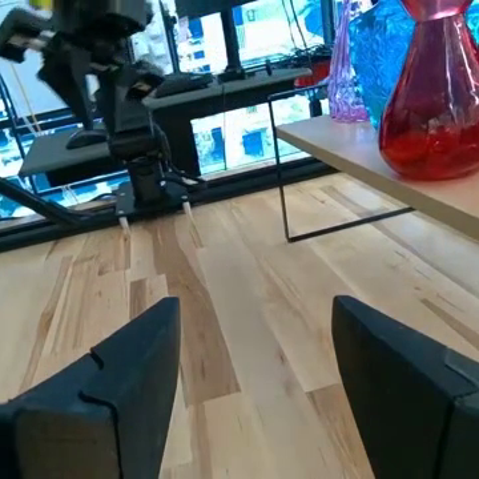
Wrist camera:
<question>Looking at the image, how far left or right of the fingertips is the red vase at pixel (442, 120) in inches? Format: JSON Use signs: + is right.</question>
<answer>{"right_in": 4.2}</answer>
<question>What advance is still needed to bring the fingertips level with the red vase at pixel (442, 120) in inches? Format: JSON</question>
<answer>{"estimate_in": 5.4}</answer>
